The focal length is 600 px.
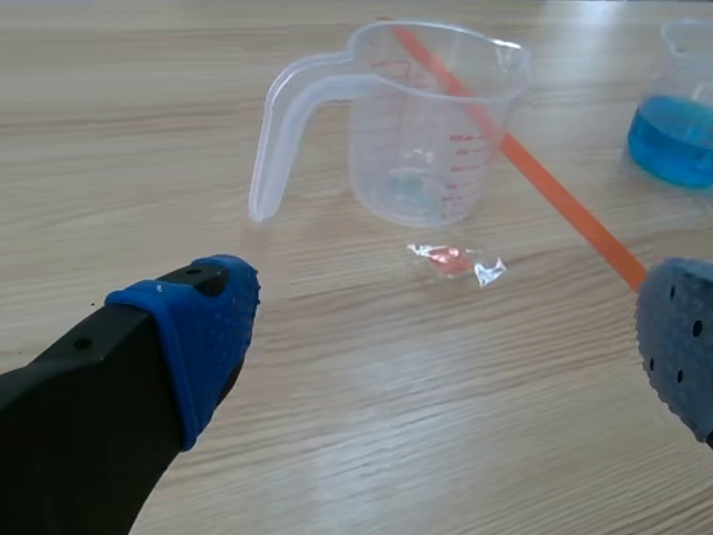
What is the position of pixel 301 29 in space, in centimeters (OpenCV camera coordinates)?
(-4.8, -20.9, 53.6)

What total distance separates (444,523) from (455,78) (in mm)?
232

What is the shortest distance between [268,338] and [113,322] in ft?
0.587

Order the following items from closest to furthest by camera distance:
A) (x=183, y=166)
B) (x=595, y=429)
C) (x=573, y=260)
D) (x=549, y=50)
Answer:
(x=595, y=429) < (x=573, y=260) < (x=183, y=166) < (x=549, y=50)

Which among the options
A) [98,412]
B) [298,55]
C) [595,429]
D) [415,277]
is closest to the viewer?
[98,412]

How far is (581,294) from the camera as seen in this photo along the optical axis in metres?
0.308

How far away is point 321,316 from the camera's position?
0.279 meters

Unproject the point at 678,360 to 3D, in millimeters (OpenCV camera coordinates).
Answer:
(57, 17, 102)

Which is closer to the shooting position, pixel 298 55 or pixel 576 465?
pixel 576 465

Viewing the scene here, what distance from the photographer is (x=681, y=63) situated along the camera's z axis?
0.366 m

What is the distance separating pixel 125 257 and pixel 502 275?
19.0 cm

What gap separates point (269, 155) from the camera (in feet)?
0.952

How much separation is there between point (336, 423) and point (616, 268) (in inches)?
7.45

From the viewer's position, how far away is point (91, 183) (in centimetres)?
33.8

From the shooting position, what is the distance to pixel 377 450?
229mm

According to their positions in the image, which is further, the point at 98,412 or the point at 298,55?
the point at 298,55

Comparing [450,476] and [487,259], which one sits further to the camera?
[487,259]

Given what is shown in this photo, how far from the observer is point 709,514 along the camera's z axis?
21.9 centimetres

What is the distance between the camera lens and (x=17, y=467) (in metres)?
0.068

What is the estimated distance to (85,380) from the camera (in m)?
0.078

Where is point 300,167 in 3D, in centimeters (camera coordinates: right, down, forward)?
(-3.4, -6.1, 37.1)

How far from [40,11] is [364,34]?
33.6cm

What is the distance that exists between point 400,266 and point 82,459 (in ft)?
0.793
